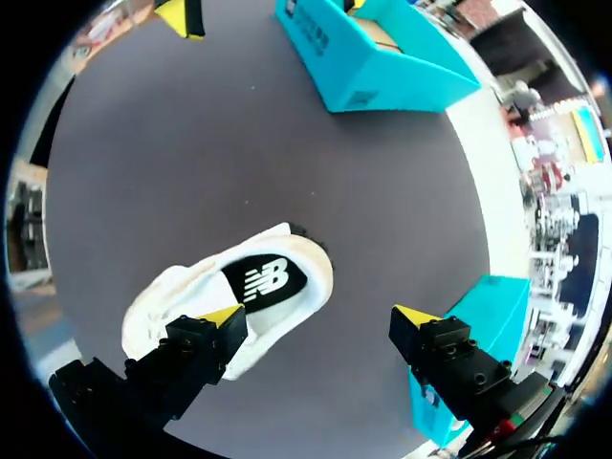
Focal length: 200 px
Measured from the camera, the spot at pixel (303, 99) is 0.256 m away.
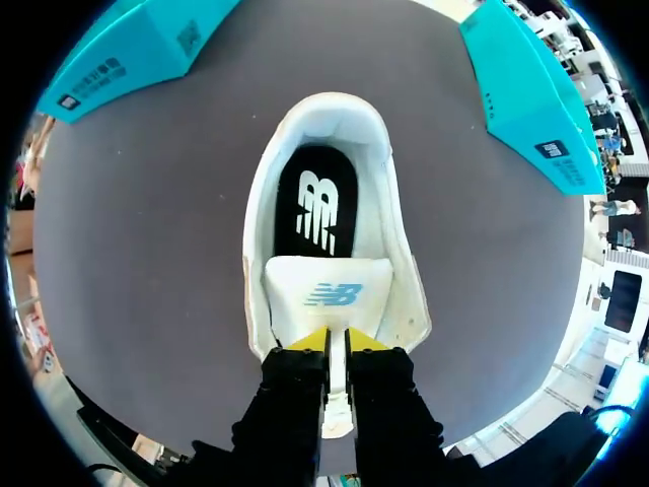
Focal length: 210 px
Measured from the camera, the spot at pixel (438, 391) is 0.249 m away.
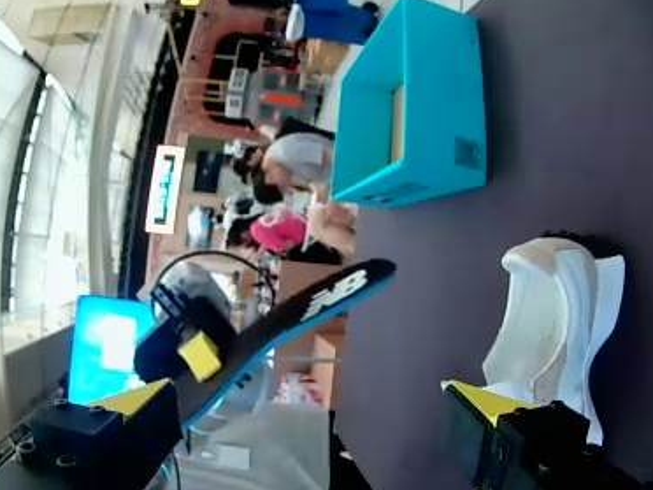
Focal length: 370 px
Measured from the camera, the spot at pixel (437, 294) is 0.605 m away.
